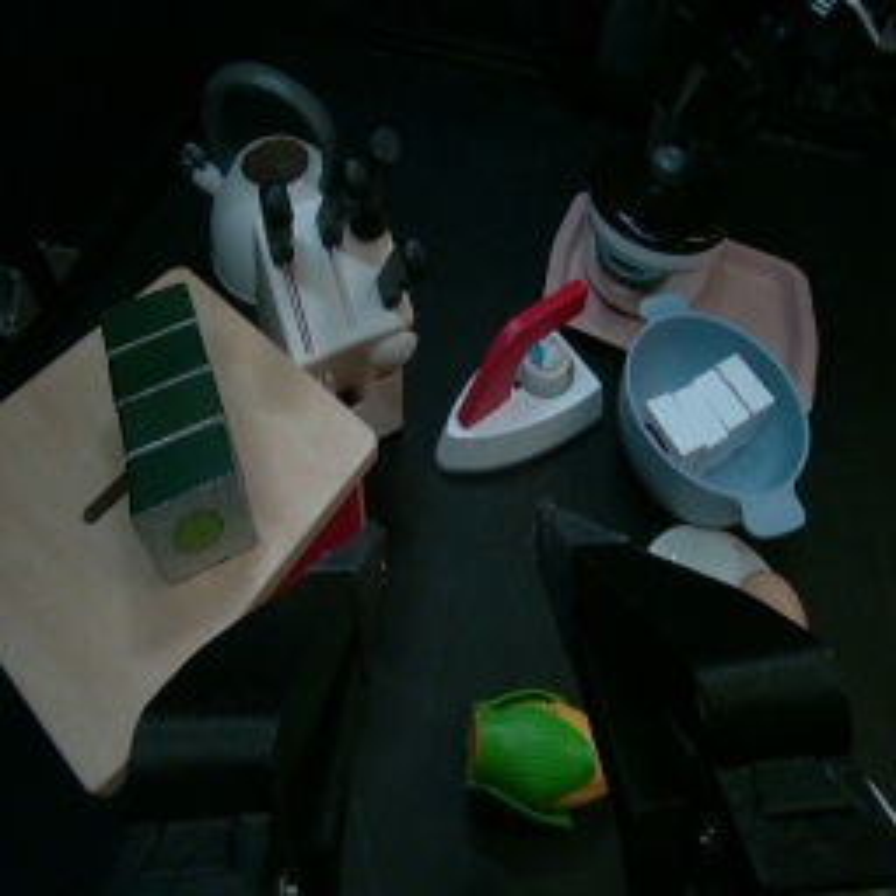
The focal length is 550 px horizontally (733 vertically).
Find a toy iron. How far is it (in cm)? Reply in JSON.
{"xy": [530, 393], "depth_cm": 40.6}
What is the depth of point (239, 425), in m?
0.280
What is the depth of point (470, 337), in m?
0.460
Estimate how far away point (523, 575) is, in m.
0.368
